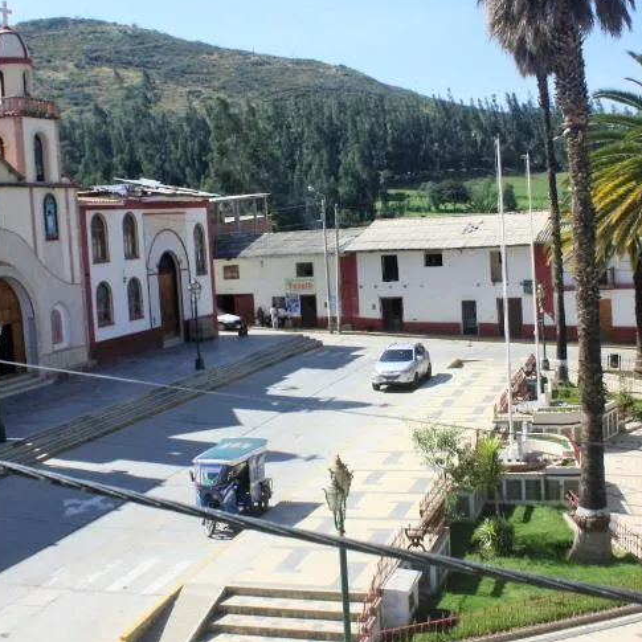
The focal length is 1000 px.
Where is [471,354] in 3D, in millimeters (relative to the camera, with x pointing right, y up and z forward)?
(6169, -1352, 40759)

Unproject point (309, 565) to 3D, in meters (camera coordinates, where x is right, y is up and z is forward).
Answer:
(-0.20, -4.04, 16.52)

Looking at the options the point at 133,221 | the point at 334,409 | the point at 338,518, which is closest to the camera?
the point at 338,518

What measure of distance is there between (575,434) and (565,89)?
1091cm

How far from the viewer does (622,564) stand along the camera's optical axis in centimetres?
1711

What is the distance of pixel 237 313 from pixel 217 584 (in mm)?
37063

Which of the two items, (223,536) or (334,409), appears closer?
(223,536)

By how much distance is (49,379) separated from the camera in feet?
110

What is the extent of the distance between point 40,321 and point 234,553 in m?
18.5

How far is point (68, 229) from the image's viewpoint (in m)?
35.3

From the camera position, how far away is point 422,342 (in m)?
45.1

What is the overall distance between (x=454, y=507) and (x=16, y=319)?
63.1 ft

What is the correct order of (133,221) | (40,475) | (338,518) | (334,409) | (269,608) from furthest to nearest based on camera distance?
(133,221), (334,409), (269,608), (338,518), (40,475)

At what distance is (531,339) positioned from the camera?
44914mm

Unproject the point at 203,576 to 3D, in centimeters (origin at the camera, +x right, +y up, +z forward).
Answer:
(-192, -416, 1629)

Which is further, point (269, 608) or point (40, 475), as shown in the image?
point (269, 608)

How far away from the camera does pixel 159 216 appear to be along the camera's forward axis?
4130 centimetres

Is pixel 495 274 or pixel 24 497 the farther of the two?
pixel 495 274

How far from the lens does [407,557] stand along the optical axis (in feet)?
18.4

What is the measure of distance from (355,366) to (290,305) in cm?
1300

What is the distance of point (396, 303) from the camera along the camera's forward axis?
48.3 metres

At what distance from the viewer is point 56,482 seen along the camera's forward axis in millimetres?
6159

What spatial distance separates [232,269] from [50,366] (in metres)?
19.7
